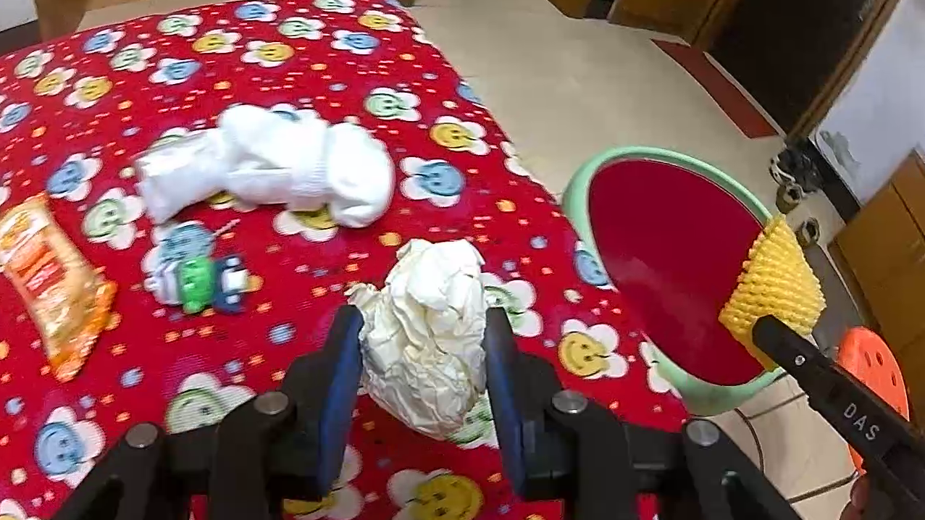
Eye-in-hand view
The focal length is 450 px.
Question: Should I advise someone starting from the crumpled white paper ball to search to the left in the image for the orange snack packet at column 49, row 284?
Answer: Yes

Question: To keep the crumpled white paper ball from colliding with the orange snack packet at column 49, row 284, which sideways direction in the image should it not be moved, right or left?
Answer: Left

